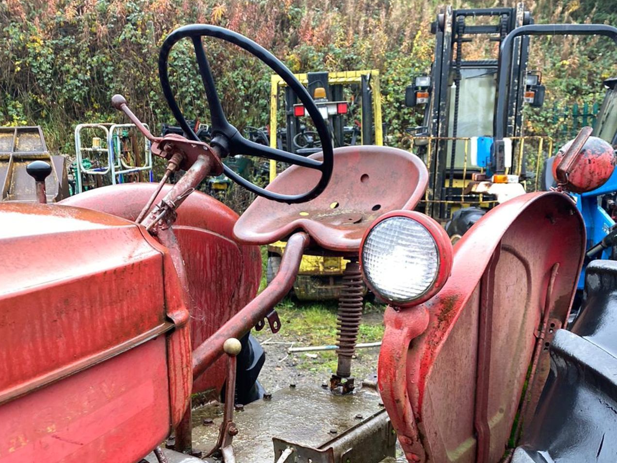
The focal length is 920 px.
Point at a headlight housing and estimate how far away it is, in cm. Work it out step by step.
Location: (406, 257)
Endpoints: (404, 210), (407, 306)
Apparent span = sqrt((407 - 404)**2 + (306 - 210)**2) = 96 px
True span ~ 17.1 cm
Depth = focal length * true span / apparent span = 920 * 17.1 / 96 = 163.9 cm
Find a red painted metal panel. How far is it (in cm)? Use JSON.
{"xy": [479, 355], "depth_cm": 191.8}
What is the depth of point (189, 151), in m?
1.927
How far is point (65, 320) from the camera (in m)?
1.399
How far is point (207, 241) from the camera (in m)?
2.433
